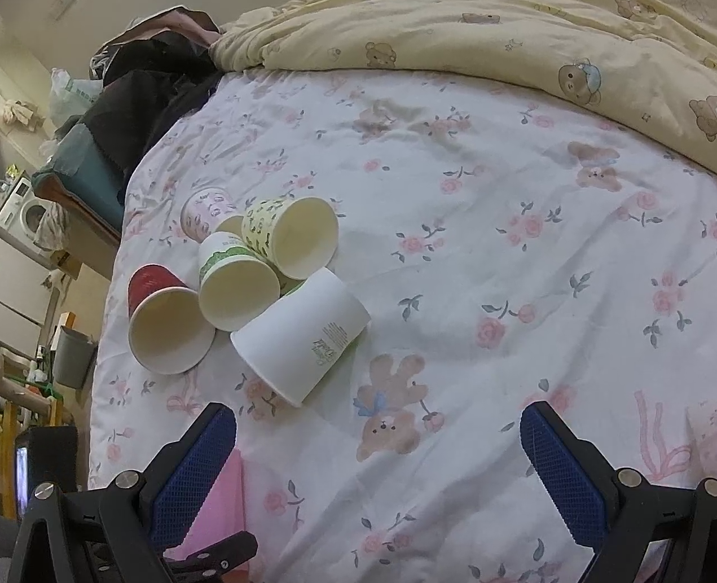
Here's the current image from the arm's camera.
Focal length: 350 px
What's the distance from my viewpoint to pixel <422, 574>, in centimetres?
15.1 cm.
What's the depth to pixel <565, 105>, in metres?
0.280 m.
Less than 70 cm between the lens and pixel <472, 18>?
Yes.
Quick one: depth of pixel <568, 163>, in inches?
9.9 in.
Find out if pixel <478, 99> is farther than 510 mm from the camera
No.
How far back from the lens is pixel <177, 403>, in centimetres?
29.5 cm.
